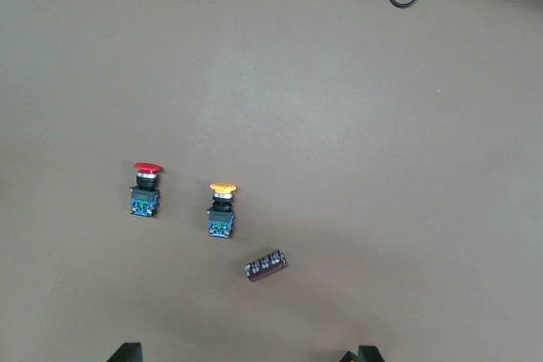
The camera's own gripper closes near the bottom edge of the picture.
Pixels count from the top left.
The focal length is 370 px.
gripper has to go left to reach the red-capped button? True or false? true
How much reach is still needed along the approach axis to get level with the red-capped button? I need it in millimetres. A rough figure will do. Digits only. 396
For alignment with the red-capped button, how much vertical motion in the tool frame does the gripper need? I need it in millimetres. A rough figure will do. up by 94
